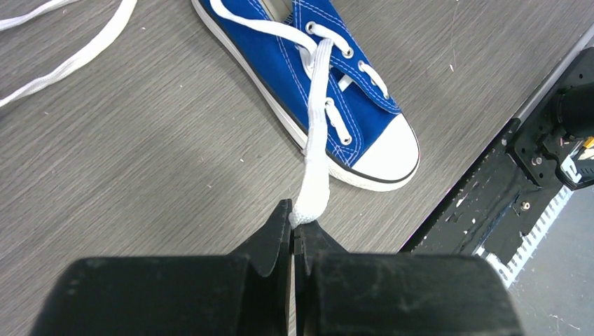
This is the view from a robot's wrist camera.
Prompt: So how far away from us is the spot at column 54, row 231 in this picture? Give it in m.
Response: 0.220

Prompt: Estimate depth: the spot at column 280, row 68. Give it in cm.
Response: 22.9

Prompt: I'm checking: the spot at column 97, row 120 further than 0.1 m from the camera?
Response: yep

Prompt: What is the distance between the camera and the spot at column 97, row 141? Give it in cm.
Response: 22.9

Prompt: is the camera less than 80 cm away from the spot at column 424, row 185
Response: yep

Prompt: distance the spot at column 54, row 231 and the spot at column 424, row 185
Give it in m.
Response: 0.328

